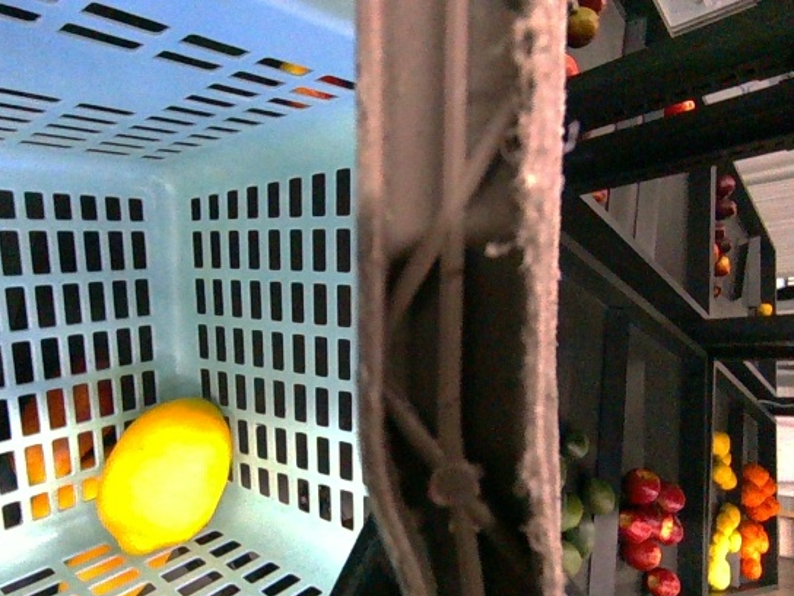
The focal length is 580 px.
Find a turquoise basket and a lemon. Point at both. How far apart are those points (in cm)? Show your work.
Turquoise basket: pixel (38, 174), depth ≈ 27.8 cm
Lemon: pixel (167, 475), depth ≈ 29.4 cm
Difference across the image ≈ 15.8 cm
Depth difference = 29.4 − 27.8 = 1.6 cm
Distance = √(difference across the image² + depth difference²) = √(15.8² + 1.6²) = 15.9 cm
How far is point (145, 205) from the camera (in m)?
0.32
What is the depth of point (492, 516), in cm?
5.2
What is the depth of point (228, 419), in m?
0.33
